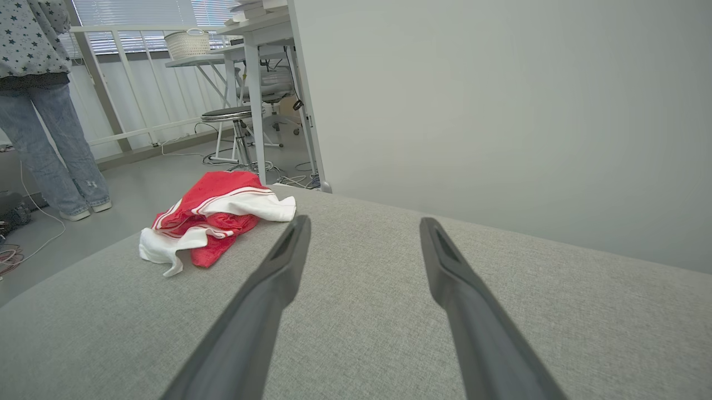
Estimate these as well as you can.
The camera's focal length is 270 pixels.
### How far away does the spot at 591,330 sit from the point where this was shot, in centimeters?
21 cm.

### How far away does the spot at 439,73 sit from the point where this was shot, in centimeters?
53 cm.

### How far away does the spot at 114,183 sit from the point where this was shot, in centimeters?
227 cm.

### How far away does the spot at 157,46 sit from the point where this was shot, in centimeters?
258 cm.

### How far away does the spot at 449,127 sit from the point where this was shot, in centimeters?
56 cm.

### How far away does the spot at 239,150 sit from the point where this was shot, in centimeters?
154 cm.

